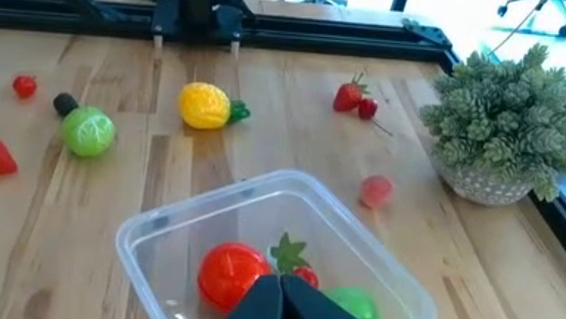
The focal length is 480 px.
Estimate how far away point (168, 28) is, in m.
0.662
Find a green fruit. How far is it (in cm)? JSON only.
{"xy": [87, 129], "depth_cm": 45.8}
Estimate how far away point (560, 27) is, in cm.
363.3
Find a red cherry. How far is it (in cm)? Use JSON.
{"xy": [25, 83], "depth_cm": 54.1}
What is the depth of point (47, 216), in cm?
42.2
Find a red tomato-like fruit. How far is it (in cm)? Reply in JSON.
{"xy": [235, 265], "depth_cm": 35.1}
